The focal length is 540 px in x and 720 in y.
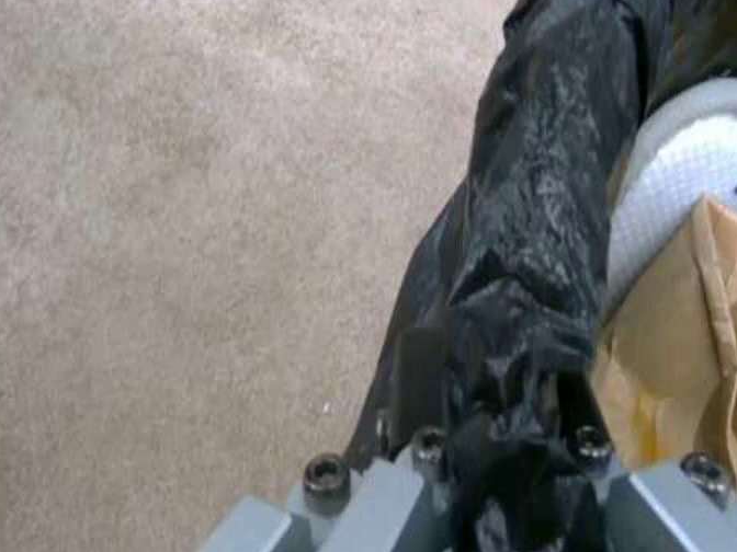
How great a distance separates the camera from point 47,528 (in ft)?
1.298

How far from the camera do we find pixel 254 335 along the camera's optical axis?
49.2 centimetres

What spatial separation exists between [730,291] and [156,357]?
42.5cm

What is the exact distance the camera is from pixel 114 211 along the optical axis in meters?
0.522

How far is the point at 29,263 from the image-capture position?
19.03 inches

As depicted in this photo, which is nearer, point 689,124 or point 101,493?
point 689,124

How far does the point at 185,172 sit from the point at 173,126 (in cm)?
4.8

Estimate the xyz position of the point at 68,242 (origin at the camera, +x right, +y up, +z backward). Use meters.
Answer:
(-0.259, 0.021, -0.499)

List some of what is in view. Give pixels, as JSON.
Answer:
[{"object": "trash bin", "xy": [550, 208]}]

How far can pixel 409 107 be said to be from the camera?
0.671m

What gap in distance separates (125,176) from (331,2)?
330mm

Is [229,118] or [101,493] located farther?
[229,118]

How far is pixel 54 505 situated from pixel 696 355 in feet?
1.387

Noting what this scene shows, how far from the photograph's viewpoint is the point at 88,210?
1.697ft

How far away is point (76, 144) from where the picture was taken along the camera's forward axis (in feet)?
1.797

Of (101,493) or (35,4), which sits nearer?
(101,493)

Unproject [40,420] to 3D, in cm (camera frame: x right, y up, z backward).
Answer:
(-24.7, -8.3, -42.8)

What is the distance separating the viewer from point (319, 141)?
613 mm
